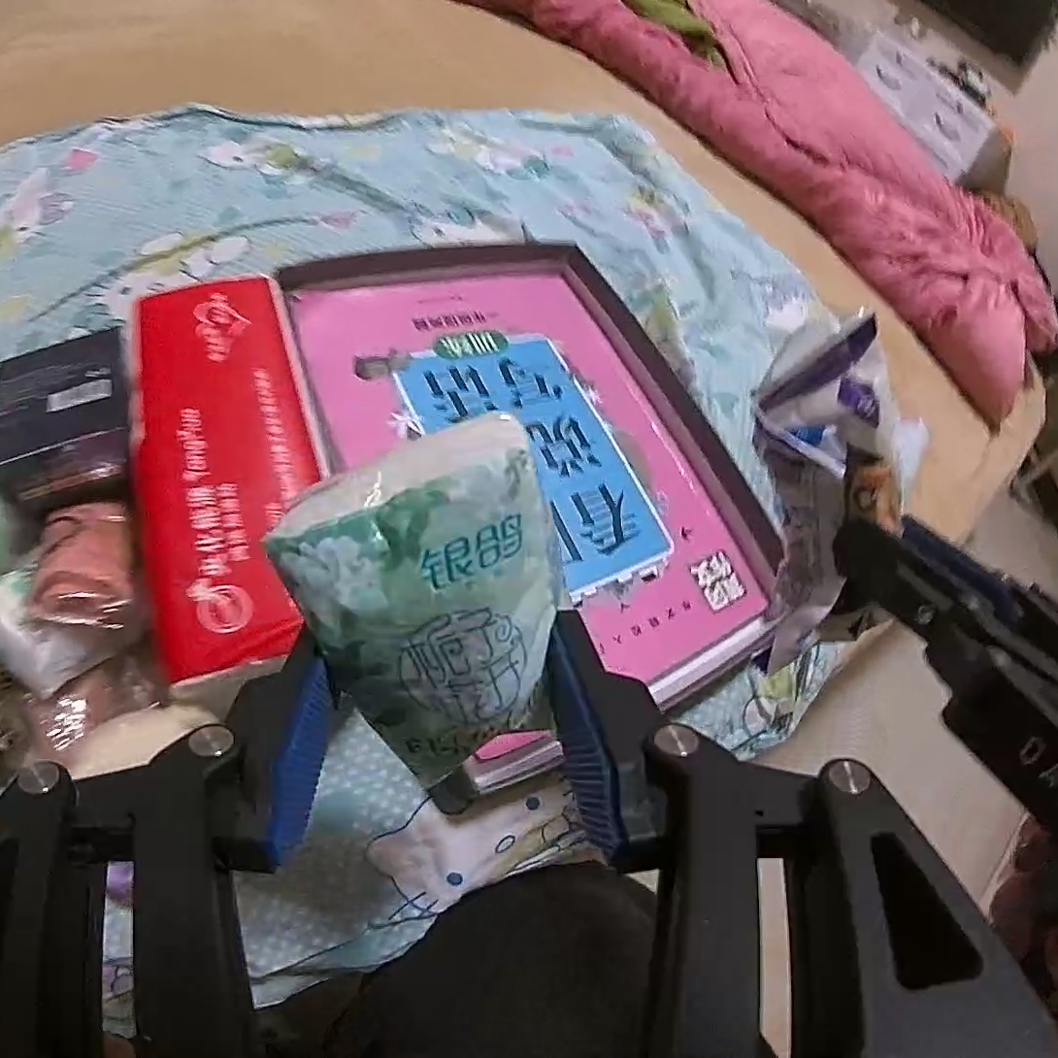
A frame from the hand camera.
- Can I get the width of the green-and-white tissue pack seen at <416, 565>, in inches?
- A grasp on the green-and-white tissue pack seen at <416, 565> requires a jaw opening of about 1.8 in.
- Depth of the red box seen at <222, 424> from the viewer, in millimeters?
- From the viewpoint of this photo, the red box seen at <222, 424> is 215 mm away.
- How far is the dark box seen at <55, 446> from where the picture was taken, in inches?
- In camera coordinates, the dark box seen at <55, 446> has a depth of 8.6 in.
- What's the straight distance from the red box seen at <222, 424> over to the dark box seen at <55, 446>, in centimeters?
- As the crow flies, the red box seen at <222, 424> to the dark box seen at <55, 446> is 8.5 cm.
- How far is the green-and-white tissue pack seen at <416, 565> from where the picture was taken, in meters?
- From where the picture was taken, the green-and-white tissue pack seen at <416, 565> is about 0.098 m away.
